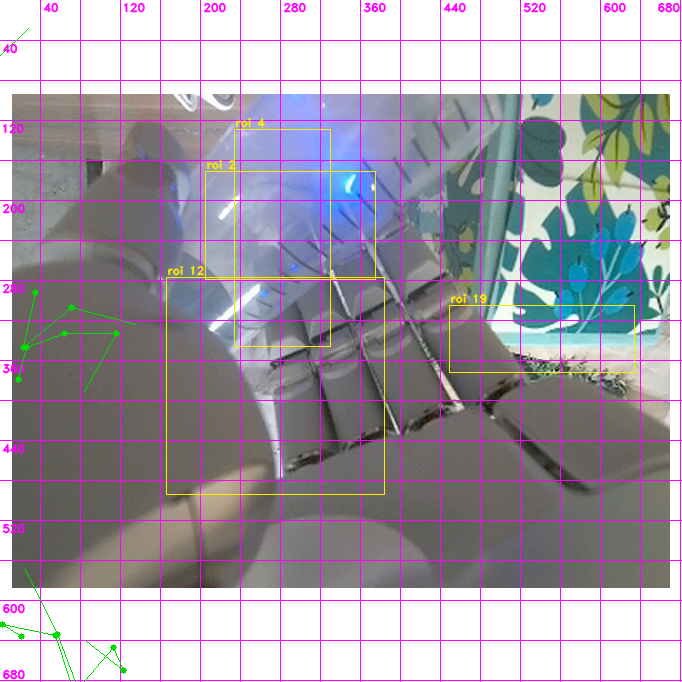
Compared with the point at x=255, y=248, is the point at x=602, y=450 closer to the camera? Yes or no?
yes
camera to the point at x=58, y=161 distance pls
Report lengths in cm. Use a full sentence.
By my estimate, the point at x=58, y=161 is 80.4 cm from the camera.
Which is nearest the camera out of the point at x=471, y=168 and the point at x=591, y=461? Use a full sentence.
Of the point at x=471, y=168 and the point at x=591, y=461, the camera is closer to the point at x=591, y=461.
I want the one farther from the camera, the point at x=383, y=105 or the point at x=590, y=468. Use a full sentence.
Between the point at x=383, y=105 and the point at x=590, y=468, the object deeper in the scene is the point at x=383, y=105.
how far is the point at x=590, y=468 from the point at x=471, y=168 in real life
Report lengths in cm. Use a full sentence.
A straight line from the point at x=471, y=168 to the point at x=590, y=468 would be 15.6 cm long.
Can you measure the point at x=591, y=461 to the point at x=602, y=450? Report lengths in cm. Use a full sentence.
From the point at x=591, y=461 to the point at x=602, y=450 it is 0.3 cm.
